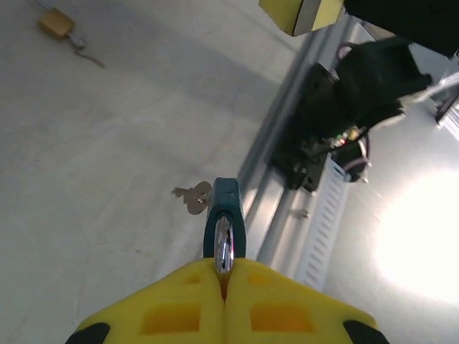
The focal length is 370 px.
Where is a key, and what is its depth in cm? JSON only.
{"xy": [195, 196], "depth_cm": 36.2}
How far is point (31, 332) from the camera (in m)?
0.25
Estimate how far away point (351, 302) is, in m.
0.42
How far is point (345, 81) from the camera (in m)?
0.40
